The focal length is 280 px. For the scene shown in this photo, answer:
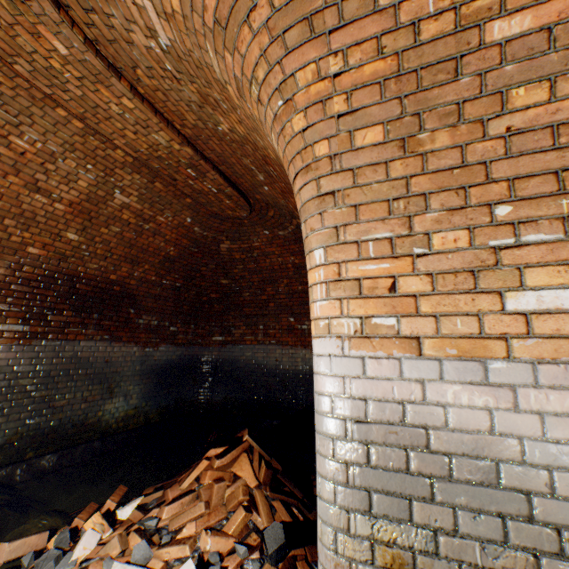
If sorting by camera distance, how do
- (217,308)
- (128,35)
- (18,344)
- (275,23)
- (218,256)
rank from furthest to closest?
(217,308)
(218,256)
(18,344)
(128,35)
(275,23)

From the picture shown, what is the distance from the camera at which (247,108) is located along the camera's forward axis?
2037 millimetres

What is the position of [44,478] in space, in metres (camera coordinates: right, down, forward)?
(-3.37, 2.72, 3.99)

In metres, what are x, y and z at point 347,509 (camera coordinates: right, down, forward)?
(0.27, 0.98, 1.24)

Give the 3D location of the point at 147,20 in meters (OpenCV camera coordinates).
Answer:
(-0.99, -1.91, 2.05)

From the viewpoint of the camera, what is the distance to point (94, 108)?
3012 mm

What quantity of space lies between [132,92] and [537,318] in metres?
3.66

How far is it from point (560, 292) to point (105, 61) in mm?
3668

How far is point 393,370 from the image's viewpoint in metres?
1.27

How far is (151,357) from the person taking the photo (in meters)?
6.09

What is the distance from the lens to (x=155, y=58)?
242cm

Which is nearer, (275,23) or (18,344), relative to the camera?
(275,23)

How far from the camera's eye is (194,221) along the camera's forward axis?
561 cm

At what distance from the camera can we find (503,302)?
1.15 m

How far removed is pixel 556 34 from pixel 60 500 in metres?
6.24

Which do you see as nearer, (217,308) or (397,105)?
(397,105)

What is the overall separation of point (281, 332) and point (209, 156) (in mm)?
4258

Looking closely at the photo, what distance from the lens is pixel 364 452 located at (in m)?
1.25

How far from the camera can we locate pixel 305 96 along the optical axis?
58.6 inches

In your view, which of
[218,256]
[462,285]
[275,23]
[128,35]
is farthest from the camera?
[218,256]

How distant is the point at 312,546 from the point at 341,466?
1659mm

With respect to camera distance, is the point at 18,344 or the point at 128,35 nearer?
the point at 128,35

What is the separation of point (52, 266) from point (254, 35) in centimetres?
448
